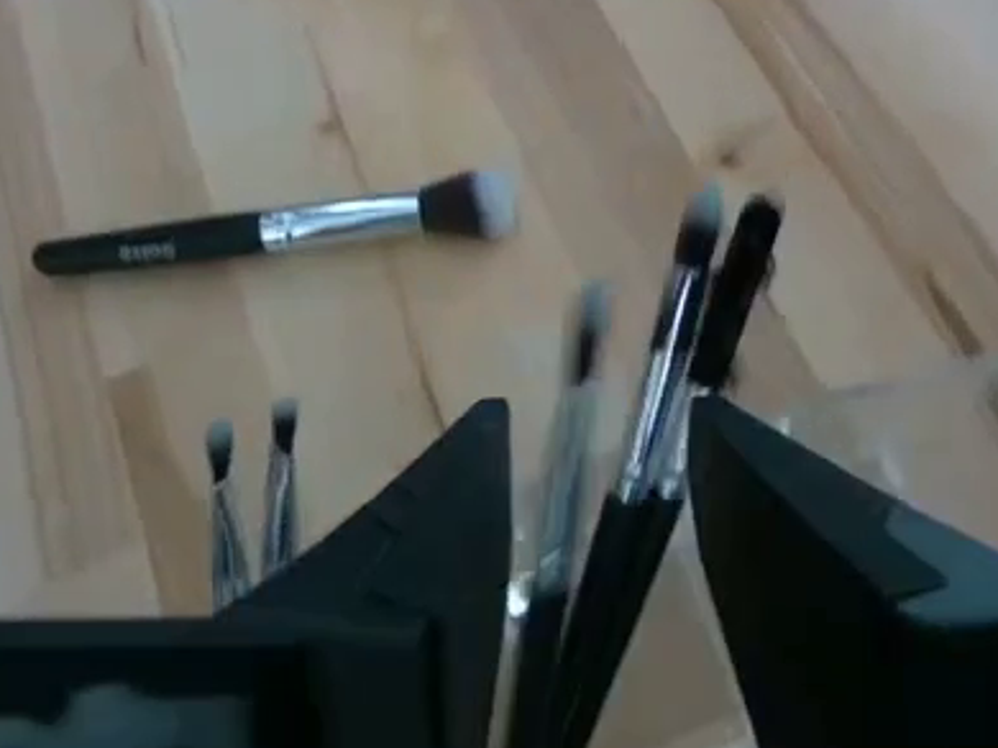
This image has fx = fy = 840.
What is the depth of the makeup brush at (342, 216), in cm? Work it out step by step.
True size ≈ 13.9 cm
Opposite edges: (40, 243), (514, 202)
Size in pixels = sqrt((514 - 40)^2 + (243 - 202)^2) = 476 px
Depth = focal length * true size / size in pixels = 840 * 13.9 / 476 = 24.5 cm
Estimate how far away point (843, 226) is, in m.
0.229
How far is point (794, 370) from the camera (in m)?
0.217
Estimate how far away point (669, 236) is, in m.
0.234
